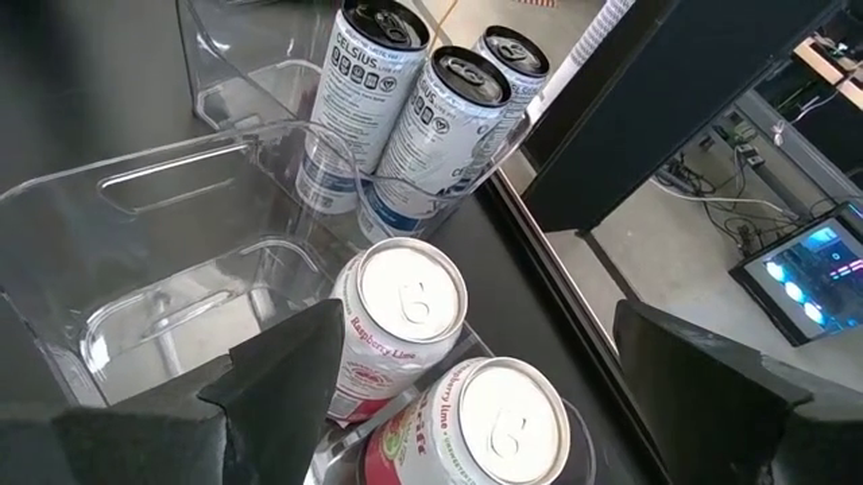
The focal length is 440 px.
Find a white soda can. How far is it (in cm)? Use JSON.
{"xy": [399, 288], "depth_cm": 19.8}
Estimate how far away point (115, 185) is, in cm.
20.0
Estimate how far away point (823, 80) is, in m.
2.130
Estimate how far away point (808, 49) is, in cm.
209.8
